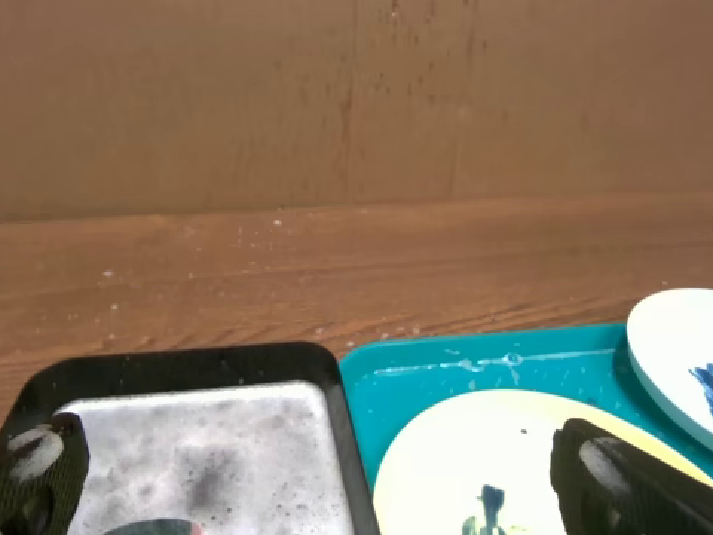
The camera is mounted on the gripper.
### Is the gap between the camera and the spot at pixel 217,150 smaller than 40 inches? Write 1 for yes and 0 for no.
1

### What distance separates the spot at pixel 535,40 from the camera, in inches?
23.4 inches, roughly.

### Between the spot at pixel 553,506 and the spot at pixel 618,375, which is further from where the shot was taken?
The spot at pixel 618,375, it's more distant.

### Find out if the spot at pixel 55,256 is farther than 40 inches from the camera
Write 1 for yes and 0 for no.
0

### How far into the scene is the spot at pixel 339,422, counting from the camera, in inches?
That's 11.4 inches.

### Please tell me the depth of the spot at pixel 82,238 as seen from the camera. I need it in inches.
Somewhere near 20.1 inches.

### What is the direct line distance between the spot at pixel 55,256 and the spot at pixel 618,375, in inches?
About 20.6 inches, straight-line.

